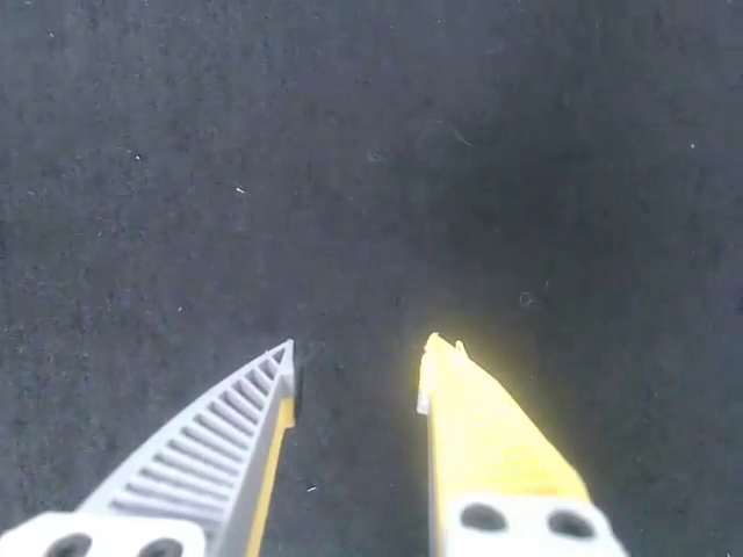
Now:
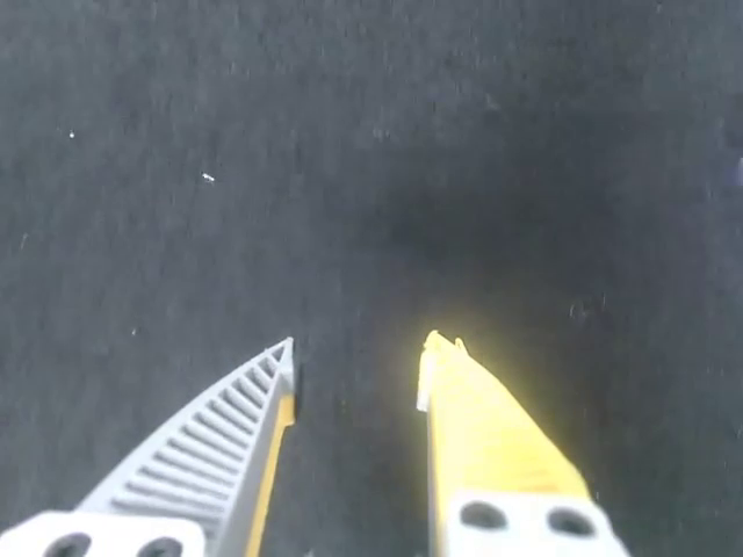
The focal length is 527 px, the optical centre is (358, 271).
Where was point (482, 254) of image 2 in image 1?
[452, 250]
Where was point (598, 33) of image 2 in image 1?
[543, 80]
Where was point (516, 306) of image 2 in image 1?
[478, 291]
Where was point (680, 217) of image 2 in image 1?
[608, 223]
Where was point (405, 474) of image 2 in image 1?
[390, 422]
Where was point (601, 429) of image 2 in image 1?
[546, 390]
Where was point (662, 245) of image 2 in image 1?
[593, 245]
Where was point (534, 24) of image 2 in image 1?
[493, 73]
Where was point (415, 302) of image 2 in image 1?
[399, 286]
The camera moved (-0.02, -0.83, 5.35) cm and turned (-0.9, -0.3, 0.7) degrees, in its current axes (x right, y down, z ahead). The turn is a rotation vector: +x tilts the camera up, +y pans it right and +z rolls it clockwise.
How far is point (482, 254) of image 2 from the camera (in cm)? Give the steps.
Match in image 1: (452, 250)
Lens distortion: small
With the camera's turn undone = (452, 250) rotated by (0.9, 0.3, -0.7) degrees = (455, 241)
Disparity in x = 455 − 482 = -27 px
Pixels from centre = 455 − 358 = 97 px
Depth = (focal length × move right − pixels from centre × move ahead) ÷ disparity = (527 × (-0.02) − 97 × 5.35) ÷ (-27) = (-10.54 − 518.95) ÷ (-27) = -529.49 ÷ (-27) = 19.6 cm
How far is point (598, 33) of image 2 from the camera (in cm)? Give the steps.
Match in image 1: (543, 80)
Lens distortion: small
With the camera's turn undone = (543, 80) rotated by (0.9, 0.3, -0.7) degrees = (545, 68)
Disparity in x = 545 − 598 = -53 px
Pixels from centre = 545 − 358 = 187 px
Depth = (focal length × move right − pixels from centre × move ahead) ÷ disparity = (527 × (-0.02) − 187 × 5.35) ÷ (-53) = (-10.54 − 1000.45) ÷ (-53) = -1010.99 ÷ (-53) = 19.1 cm
